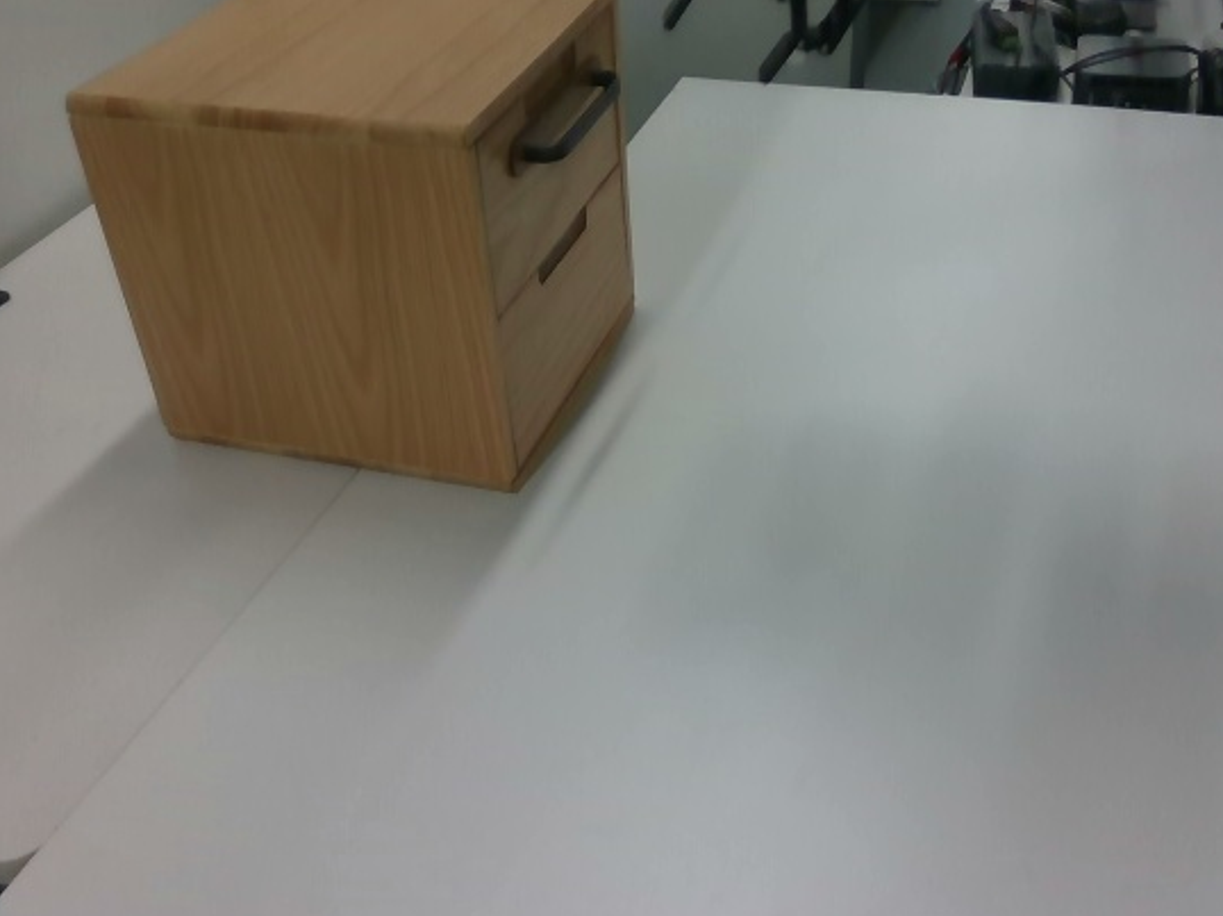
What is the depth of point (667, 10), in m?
1.062
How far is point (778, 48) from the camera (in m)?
1.092
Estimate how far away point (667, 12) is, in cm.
106.4
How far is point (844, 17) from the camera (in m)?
1.056
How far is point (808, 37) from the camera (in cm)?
107.0
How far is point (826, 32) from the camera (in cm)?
106.6
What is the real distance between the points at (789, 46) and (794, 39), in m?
0.007
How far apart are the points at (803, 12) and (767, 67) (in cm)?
6.1
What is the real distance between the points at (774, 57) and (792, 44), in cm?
2.0
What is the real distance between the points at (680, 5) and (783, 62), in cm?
9.4
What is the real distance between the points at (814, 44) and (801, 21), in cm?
2.9
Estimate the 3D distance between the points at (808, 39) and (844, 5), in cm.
3.8
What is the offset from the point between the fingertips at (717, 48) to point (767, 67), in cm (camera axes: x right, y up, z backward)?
4.0, -1.2, -0.8
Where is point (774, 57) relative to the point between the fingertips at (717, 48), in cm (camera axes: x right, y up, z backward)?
4.5, -0.7, -0.2
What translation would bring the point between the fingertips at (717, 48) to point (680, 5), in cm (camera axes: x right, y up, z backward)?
-3.1, 2.2, 3.7
